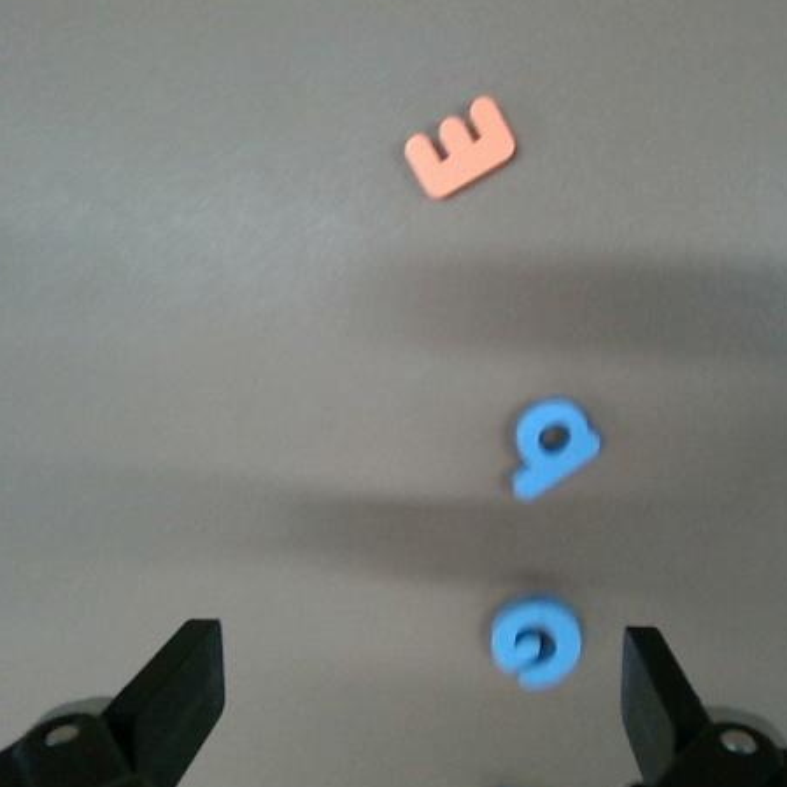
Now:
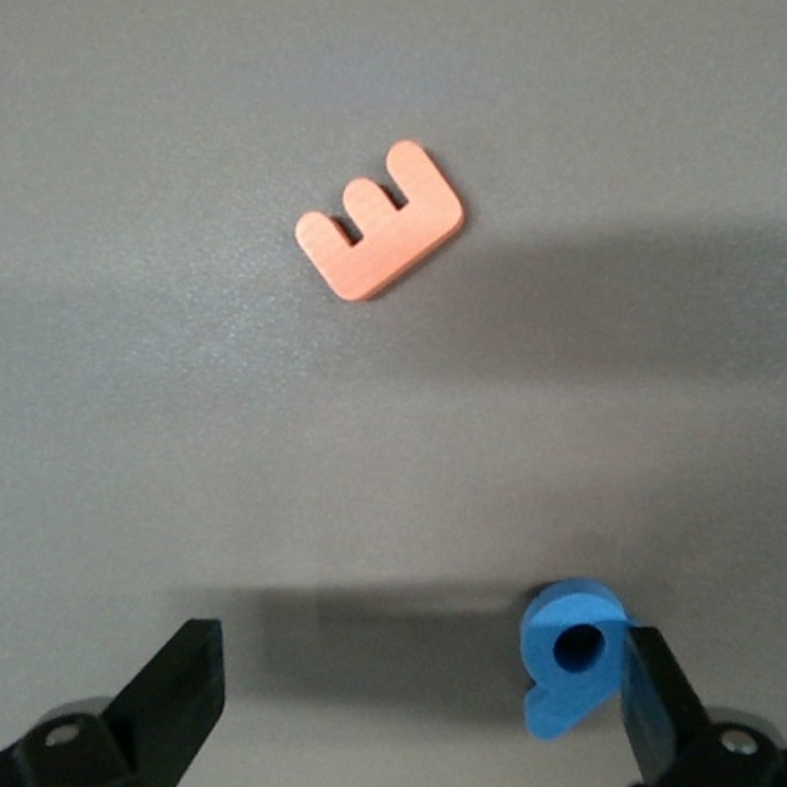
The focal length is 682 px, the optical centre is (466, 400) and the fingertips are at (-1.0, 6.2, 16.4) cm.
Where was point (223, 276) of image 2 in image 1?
[347, 171]
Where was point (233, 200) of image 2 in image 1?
[362, 121]
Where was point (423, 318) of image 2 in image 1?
[478, 215]
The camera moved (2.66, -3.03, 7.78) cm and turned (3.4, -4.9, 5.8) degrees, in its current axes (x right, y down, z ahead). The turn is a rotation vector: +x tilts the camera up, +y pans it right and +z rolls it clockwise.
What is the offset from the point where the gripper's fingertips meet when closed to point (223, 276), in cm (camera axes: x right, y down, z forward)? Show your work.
Same point in image 1: (347, 171)
Lens distortion: small
Corrected for the turn = (347, 171) rotated by (-3.4, 4.9, -5.8) degrees = (388, 227)
Disparity in x = 388 - 223 = 165 px
Pixels from centre = 388 - 466 = -78 px
Depth = (focal length * move right - pixels from centre * move ahead) / disparity = (682 * 2.66 - (-78) * 7.78) / 165 = (1814.12 - (-606.84)) / 165 = 2420.96 / 165 = 14.7 cm
Right of the camera = (x - centre x) * depth / focal length = (223 - 466) * 14.7 / 682 = -5.2 cm
Down from the camera = (y - centre y) * depth / focal length = (276 - 400) * 14.7 / 682 = -2.7 cm
Offset = (right, down, depth) - fingertips = (-5.2, -2.7, 14.7) - (-1.0, 6.2, 16.4) = (-4.2, -8.9, -1.7) cm
Would the fingertips close on that exact spot? no
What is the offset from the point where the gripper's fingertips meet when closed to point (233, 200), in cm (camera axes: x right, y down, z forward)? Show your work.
Same point in image 1: (362, 121)
Lens distortion: small
Corrected for the turn = (362, 121) rotated by (-3.4, 4.9, -5.8) degrees = (398, 178)
Disparity in x = 398 - 233 = 165 px
Pixels from centre = 398 - 466 = -68 px
Depth = (focal length * move right - pixels from centre * move ahead) / disparity = (682 * 2.66 - (-68) * 7.78) / 165 = (1814.12 - (-529.04)) / 165 = 2343.16 / 165 = 14.2 cm
Right of the camera = (x - centre x) * depth / focal length = (233 - 466) * 14.2 / 682 = -4.9 cm
Down from the camera = (y - centre y) * depth / focal length = (200 - 400) * 14.2 / 682 = -4.2 cm
Offset = (right, down, depth) - fingertips = (-4.9, -4.2, 14.2) - (-1.0, 6.2, 16.4) = (-3.9, -10.4, -2.2) cm
Would the fingertips close on that exact spot? no
